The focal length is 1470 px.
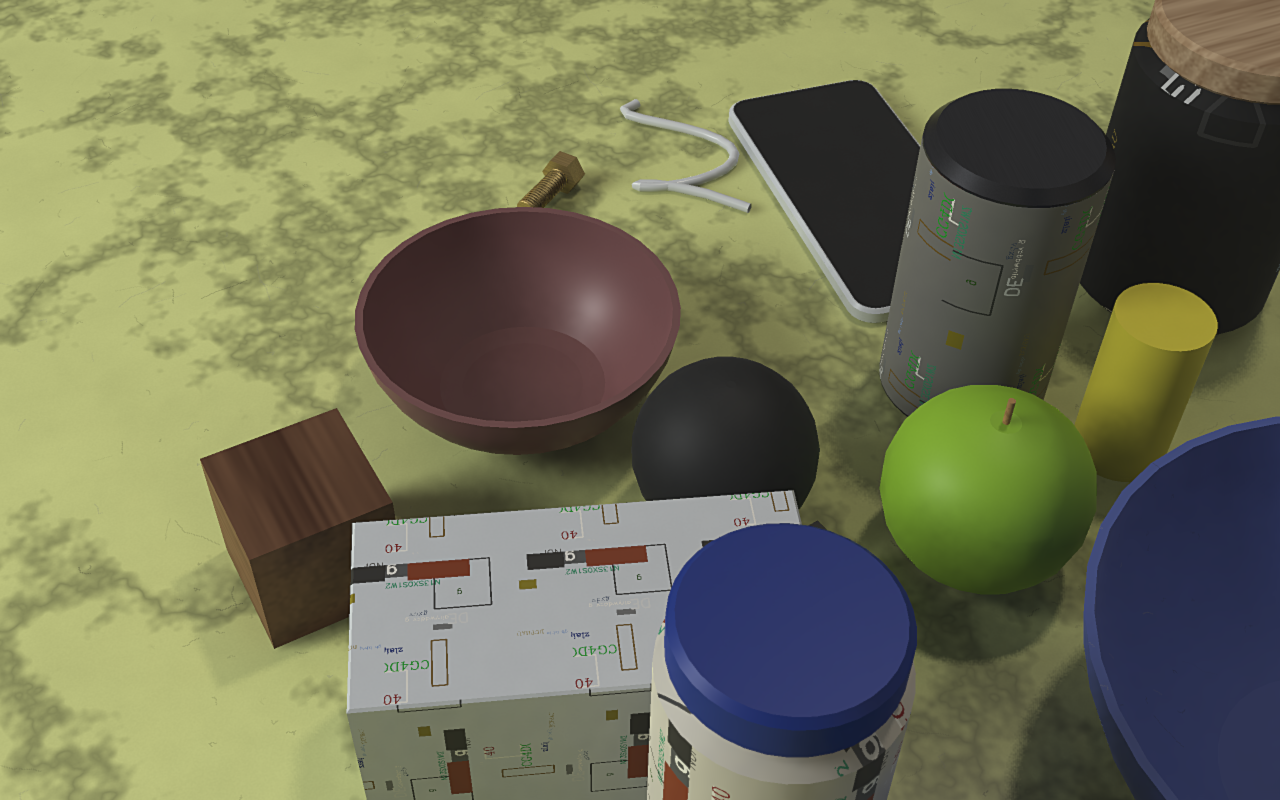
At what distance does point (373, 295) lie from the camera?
566 millimetres

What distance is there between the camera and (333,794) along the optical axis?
1.523 ft

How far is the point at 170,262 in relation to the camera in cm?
63.9

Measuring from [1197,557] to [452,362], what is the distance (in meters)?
0.289

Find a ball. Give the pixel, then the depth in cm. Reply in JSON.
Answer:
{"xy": [724, 434], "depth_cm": 49.1}

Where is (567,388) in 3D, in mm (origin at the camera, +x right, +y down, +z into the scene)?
(-29, -5, 585)

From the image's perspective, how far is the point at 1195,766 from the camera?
0.469m

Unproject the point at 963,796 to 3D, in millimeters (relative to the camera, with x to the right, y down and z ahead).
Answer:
(103, 126, 467)

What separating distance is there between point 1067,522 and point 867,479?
3.70 inches

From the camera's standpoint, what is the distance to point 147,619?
0.509 meters

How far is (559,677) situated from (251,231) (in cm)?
33.1

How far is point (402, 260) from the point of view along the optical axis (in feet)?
1.905

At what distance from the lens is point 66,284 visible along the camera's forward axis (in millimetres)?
628

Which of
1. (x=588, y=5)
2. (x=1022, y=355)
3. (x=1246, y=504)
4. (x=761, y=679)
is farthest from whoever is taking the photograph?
(x=588, y=5)

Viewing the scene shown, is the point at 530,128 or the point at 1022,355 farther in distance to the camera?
the point at 530,128

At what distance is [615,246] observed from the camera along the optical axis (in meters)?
0.591

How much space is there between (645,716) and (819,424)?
198 mm

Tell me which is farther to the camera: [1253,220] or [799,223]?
[799,223]
